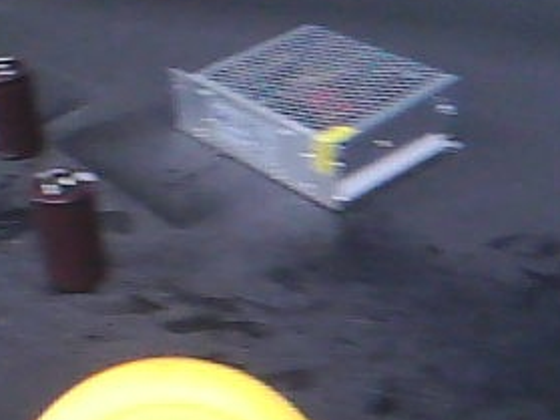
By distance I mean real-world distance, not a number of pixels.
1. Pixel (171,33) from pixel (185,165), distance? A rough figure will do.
19 centimeters or so.
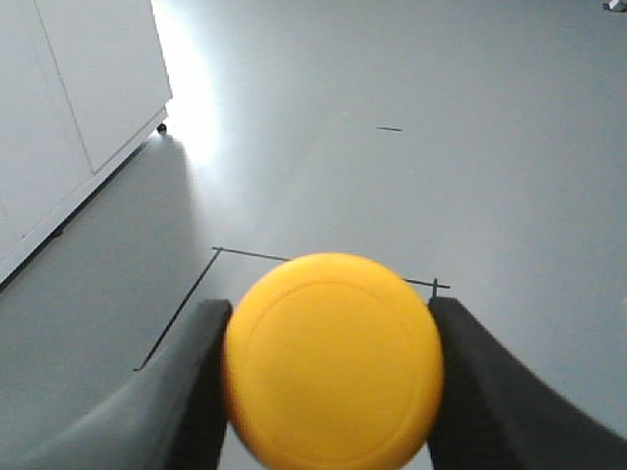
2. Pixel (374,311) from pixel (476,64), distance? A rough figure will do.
258 centimeters or so.
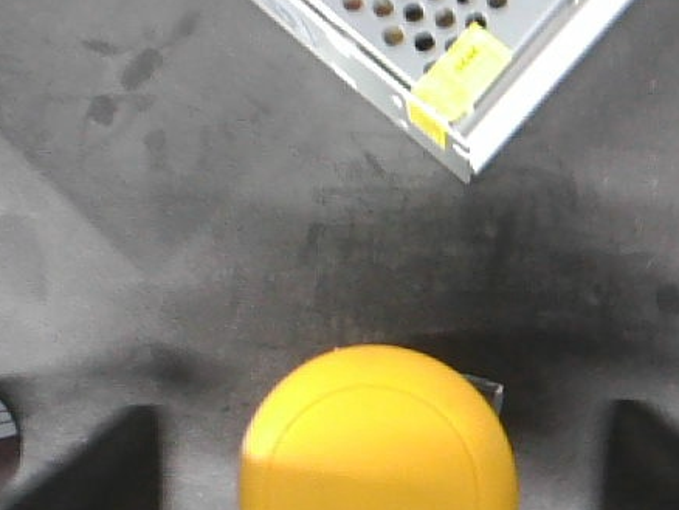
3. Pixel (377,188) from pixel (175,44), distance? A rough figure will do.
7 centimeters or so.
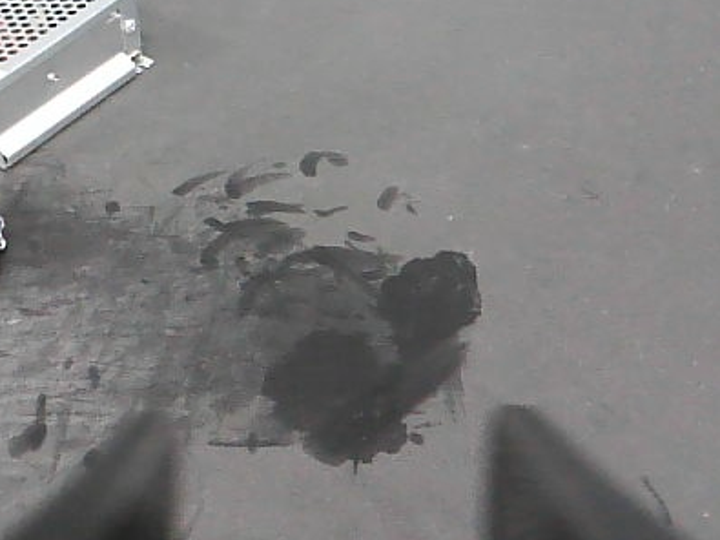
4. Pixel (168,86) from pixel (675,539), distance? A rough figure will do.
39 centimeters or so.
